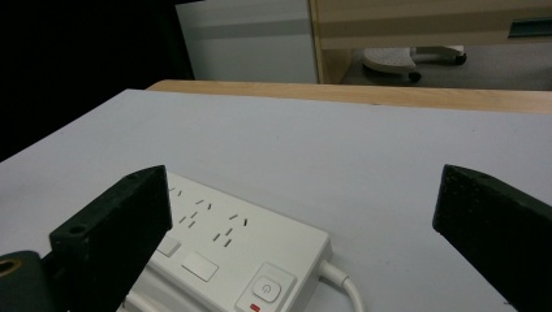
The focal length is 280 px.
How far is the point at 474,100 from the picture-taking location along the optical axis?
38.9cm

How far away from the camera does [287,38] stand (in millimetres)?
1470

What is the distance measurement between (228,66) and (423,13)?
1.05 metres

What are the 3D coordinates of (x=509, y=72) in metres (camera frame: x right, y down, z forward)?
(1.238, -0.443, 1.484)

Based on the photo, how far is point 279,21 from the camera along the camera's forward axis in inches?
56.36

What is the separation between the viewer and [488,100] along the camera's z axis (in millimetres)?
383

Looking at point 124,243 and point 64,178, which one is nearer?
point 124,243

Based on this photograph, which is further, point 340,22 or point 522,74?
point 522,74

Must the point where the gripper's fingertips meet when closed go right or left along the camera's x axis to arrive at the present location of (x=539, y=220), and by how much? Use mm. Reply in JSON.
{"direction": "right", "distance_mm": 50}

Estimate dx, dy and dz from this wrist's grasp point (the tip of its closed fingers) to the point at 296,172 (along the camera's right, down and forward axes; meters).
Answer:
(0.014, 0.012, 0.204)

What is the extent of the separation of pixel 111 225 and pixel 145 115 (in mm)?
505

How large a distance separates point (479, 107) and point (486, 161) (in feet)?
0.45

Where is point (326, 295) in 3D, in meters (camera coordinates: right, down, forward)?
(0.037, 0.102, 0.205)

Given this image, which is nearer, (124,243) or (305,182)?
(124,243)

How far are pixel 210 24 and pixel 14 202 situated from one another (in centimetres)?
146.0

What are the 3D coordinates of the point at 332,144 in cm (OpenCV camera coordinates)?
(6.9, -1.3, 34.2)

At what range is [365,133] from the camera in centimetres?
34.8

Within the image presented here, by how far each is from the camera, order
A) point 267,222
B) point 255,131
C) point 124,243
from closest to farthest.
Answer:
1. point 124,243
2. point 267,222
3. point 255,131

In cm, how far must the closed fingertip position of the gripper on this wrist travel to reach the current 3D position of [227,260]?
13.4

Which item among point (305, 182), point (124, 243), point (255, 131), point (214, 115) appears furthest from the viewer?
point (214, 115)

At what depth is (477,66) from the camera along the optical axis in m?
1.59

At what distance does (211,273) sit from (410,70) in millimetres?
1723

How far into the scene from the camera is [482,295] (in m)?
0.19

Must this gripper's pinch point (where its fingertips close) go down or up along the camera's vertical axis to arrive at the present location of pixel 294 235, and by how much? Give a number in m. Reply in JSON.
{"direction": "down", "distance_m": 0.056}

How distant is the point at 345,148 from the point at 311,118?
86mm

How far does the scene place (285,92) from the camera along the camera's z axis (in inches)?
20.33

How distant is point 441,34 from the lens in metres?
1.22
